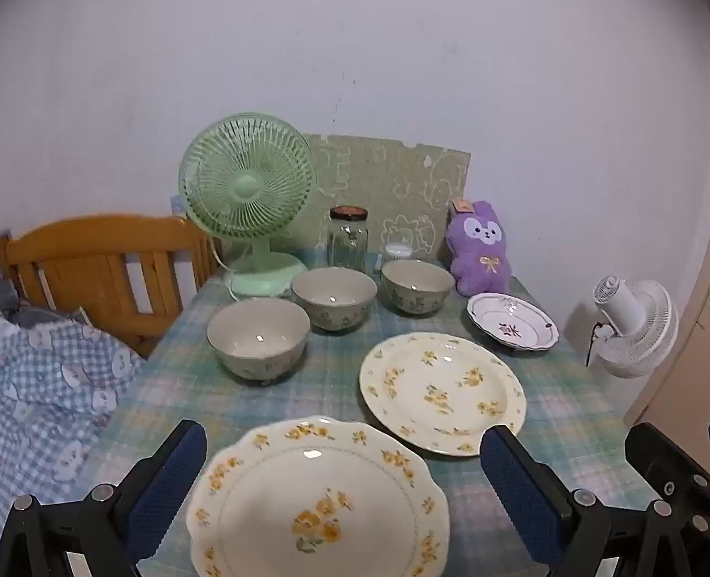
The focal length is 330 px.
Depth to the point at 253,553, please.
approx. 19 centimetres
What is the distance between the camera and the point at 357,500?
approx. 25 centimetres
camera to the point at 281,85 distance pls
approx. 60 centimetres
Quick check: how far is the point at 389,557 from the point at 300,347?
approx. 24 centimetres
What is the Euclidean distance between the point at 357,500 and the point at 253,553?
approx. 11 centimetres
